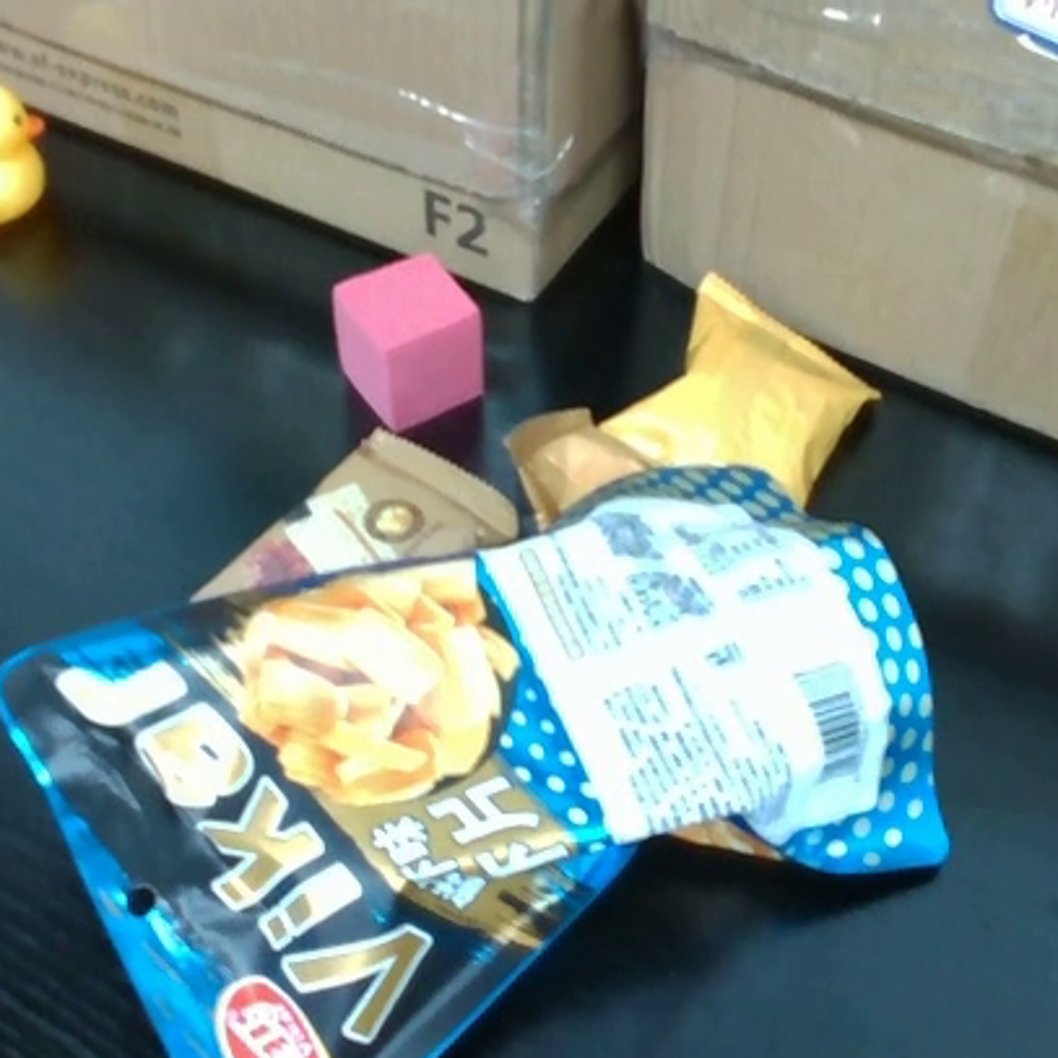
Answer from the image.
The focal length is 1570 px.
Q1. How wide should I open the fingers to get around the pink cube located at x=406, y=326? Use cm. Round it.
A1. 5cm

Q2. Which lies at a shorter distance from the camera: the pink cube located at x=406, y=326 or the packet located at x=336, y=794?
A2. the packet

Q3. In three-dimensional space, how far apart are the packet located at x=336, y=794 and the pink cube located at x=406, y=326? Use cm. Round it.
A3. 19cm

